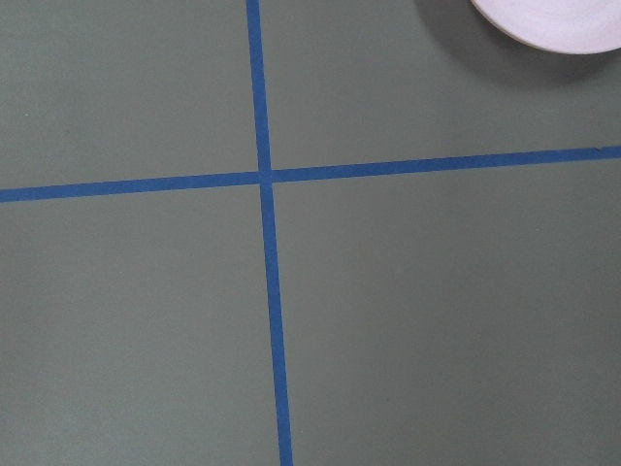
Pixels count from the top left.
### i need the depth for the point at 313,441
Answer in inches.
14.2 inches

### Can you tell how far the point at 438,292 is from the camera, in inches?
14.2 inches

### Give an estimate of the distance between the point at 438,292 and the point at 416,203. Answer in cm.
7.4 centimetres

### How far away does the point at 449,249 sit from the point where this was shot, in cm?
36.1 centimetres

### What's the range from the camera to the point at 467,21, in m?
0.359 metres

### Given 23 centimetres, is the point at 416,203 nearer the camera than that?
no

